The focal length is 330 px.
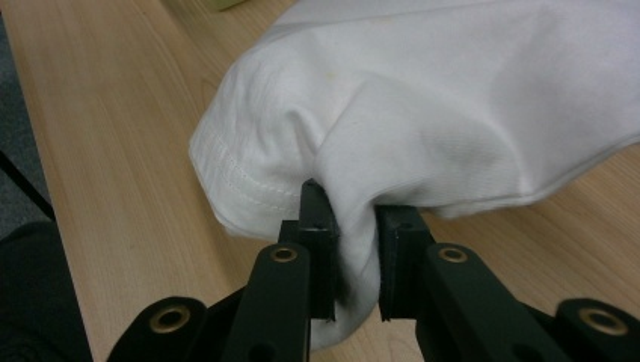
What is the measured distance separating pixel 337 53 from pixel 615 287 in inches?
7.58

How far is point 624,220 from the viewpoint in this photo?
0.189 metres

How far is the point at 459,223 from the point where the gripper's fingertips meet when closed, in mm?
112

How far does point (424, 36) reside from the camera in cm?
9.9

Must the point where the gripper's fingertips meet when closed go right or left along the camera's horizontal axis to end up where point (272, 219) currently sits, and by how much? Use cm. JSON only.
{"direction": "left", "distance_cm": 2.6}

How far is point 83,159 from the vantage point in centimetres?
23.2

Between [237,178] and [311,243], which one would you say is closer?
[311,243]

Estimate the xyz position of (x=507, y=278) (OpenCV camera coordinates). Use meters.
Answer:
(0.103, 0.053, 0.178)

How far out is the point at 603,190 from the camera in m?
0.199

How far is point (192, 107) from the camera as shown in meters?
0.249

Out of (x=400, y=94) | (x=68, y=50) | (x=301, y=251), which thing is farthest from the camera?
(x=68, y=50)

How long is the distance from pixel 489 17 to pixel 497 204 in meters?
0.055

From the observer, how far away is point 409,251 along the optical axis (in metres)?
0.076

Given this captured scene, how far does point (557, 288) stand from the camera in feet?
0.571

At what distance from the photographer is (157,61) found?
276 mm

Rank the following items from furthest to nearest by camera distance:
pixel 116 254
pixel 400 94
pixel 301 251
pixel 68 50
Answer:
pixel 68 50 > pixel 116 254 > pixel 400 94 > pixel 301 251

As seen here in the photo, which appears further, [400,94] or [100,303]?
[100,303]

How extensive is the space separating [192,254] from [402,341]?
12.7 centimetres

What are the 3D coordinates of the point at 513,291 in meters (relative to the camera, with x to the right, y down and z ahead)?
(0.104, 0.060, 0.175)

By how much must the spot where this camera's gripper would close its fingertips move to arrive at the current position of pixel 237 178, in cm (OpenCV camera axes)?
(-3.7, -0.7, 0.1)

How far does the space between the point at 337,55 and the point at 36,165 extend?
1254mm

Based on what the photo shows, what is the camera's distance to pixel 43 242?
1.014 ft

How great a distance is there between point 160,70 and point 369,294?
0.266 meters

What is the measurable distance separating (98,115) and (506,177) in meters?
0.279

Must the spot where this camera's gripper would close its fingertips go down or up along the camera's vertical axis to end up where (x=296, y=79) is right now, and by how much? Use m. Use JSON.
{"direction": "up", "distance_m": 0.037}

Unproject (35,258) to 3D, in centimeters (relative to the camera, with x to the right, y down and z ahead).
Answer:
(-26.2, 7.2, 30.0)

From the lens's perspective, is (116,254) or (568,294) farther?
(116,254)
